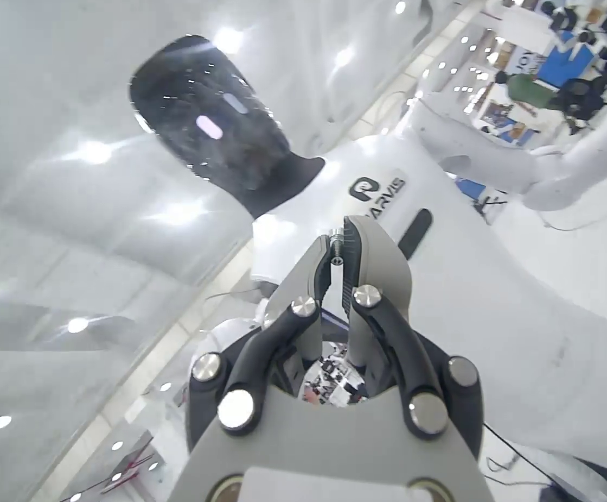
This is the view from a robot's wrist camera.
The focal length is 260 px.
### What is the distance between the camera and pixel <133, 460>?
4746 millimeters

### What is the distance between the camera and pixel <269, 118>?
376 millimeters

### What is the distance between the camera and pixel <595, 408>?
253 millimeters

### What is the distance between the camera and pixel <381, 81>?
4459 millimeters

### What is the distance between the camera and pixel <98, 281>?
3530 millimeters

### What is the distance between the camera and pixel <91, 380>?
4114 millimeters

